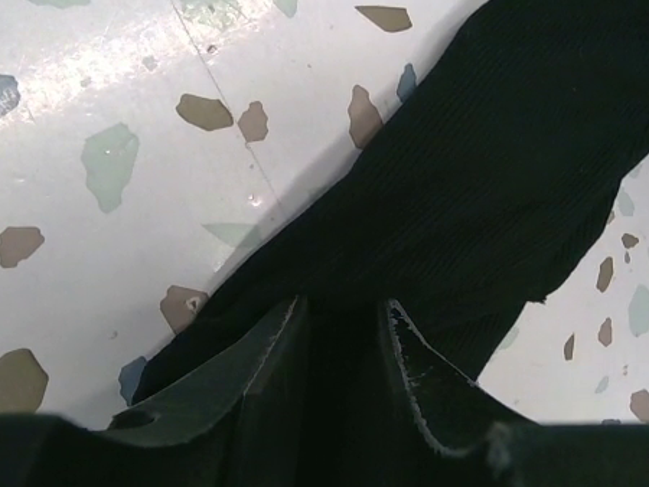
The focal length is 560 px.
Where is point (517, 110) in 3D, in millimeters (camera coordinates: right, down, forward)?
(57, -40, 162)

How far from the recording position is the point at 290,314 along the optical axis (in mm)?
131

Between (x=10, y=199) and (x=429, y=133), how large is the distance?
10.3cm

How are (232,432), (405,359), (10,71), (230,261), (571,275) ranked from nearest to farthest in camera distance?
(232,432)
(405,359)
(10,71)
(230,261)
(571,275)

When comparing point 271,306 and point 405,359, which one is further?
point 271,306

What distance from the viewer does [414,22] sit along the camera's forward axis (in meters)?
0.17

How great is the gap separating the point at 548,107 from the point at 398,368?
0.11m

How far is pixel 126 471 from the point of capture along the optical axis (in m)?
0.04

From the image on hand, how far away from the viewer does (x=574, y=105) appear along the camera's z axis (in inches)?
6.69

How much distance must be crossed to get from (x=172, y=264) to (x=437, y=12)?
0.357 feet

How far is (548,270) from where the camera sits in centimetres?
17.7

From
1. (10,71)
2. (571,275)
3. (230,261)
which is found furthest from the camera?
(571,275)

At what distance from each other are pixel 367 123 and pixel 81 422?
0.345ft

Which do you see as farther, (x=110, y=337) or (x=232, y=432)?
(x=110, y=337)

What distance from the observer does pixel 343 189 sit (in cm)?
14.9

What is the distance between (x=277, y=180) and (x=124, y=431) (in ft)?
0.30

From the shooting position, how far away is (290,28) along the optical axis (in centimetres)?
15.0

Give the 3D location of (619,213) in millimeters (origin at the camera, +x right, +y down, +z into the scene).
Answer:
(116, -11, 210)

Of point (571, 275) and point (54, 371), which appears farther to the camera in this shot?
point (571, 275)

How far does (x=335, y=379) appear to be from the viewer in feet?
0.51

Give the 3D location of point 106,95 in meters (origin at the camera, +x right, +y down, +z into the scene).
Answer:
(-0.050, -0.034, 0.133)

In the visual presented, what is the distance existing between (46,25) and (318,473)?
0.13 m

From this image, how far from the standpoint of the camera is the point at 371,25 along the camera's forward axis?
0.524 ft
